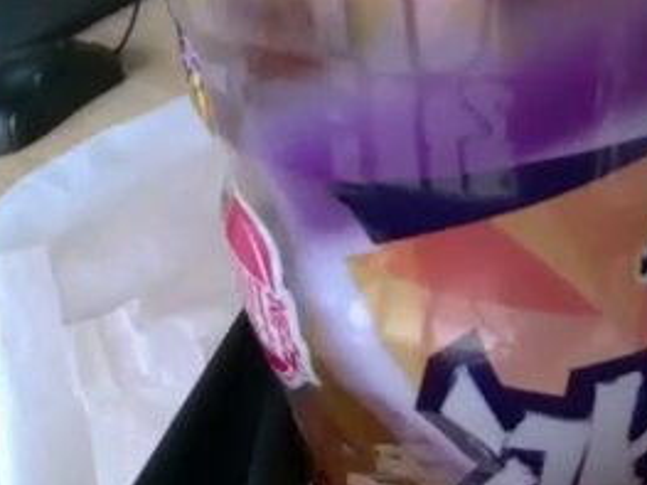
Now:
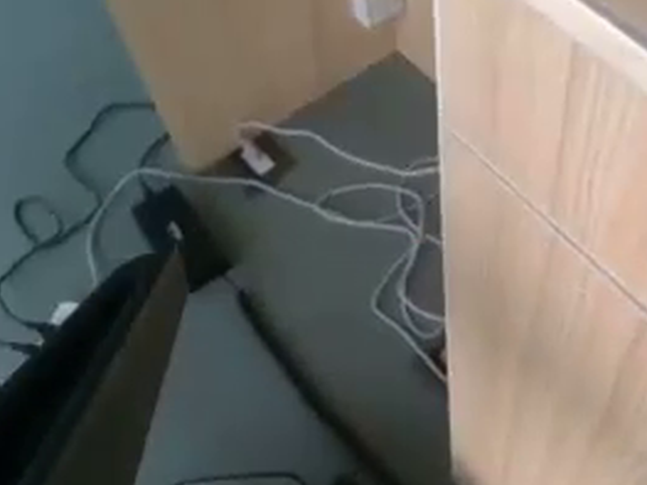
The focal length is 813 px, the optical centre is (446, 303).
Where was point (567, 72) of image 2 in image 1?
out of view
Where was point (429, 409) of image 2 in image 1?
out of view
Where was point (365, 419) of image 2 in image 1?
out of view
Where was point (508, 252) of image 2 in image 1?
out of view
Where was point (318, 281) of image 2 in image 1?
out of view
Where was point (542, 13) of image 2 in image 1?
out of view
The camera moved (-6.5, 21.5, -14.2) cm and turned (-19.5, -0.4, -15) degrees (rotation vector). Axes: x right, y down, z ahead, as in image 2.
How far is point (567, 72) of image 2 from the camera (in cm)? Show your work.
Same point in image 1: out of view, so can't triangulate
Depth ≈ 34.6 cm
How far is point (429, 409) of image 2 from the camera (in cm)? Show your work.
Same point in image 1: out of view, so can't triangulate
Depth ≈ 118.7 cm
